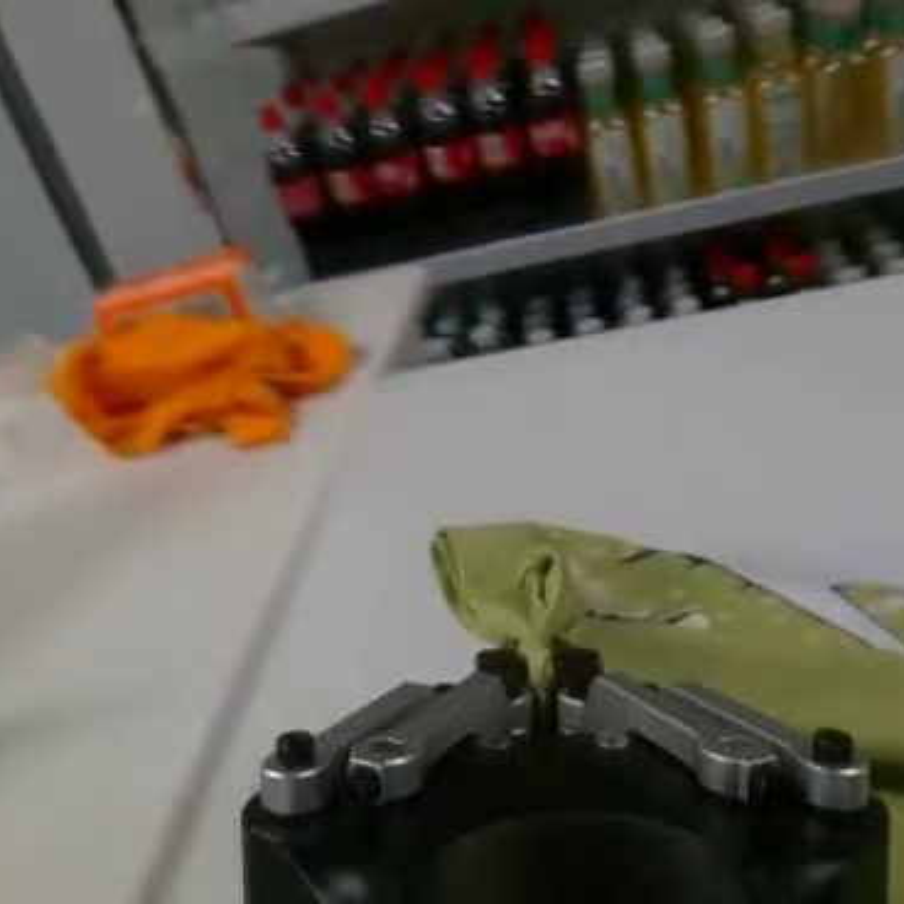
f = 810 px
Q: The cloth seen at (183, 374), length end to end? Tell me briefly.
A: 23.1 centimeters or so.
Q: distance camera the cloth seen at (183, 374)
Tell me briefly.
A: Approximately 67.2 centimeters.
